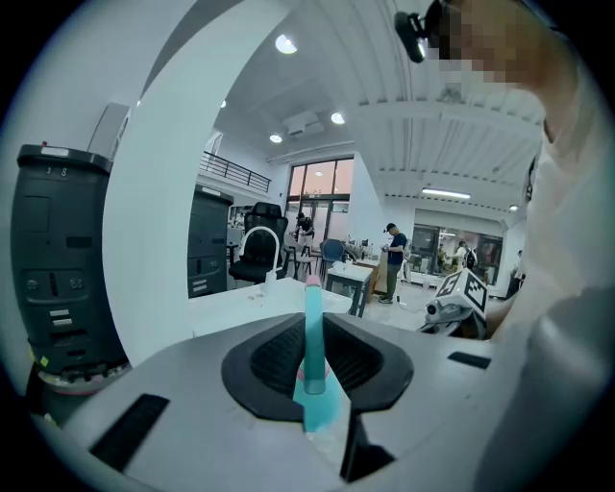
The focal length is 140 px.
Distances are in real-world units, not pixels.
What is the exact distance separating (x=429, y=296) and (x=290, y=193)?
647.0 centimetres

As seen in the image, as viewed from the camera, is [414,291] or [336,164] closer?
[414,291]

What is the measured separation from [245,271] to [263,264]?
1.035ft

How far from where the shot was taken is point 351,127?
155.5 cm

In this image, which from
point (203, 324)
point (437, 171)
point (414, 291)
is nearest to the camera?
point (203, 324)

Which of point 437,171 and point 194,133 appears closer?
point 194,133

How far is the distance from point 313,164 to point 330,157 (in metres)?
0.88

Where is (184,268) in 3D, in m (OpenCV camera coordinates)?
(-0.324, 0.063, 0.300)

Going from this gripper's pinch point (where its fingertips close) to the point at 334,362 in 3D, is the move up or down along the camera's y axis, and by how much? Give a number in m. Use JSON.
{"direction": "down", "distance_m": 0.032}

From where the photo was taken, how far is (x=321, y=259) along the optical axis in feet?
10.09

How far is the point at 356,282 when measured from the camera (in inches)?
54.28

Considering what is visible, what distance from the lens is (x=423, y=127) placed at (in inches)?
52.78

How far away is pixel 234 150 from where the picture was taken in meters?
5.03

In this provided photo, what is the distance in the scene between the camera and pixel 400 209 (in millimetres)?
4239

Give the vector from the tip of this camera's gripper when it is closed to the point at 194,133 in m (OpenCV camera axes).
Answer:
(-0.297, -0.331, 0.140)

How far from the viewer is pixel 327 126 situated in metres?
4.18

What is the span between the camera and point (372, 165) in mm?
2512

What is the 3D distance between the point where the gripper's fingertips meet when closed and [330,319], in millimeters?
14

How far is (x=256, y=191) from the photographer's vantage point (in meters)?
6.41

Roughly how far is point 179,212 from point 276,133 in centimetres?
636.1

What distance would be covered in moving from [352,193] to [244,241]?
190.75 inches

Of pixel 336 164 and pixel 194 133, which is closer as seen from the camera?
pixel 194 133

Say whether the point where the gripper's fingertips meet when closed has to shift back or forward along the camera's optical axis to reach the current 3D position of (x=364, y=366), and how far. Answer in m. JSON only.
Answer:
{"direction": "back", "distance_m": 0.048}

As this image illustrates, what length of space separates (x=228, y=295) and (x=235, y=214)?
5867mm

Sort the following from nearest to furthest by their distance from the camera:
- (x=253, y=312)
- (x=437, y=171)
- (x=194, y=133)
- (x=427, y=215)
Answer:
(x=194, y=133), (x=253, y=312), (x=437, y=171), (x=427, y=215)

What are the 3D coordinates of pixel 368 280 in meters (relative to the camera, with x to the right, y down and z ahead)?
(0.711, 0.444, 1.677)

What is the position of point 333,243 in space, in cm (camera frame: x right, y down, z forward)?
(49.4, -0.7, 301.5)
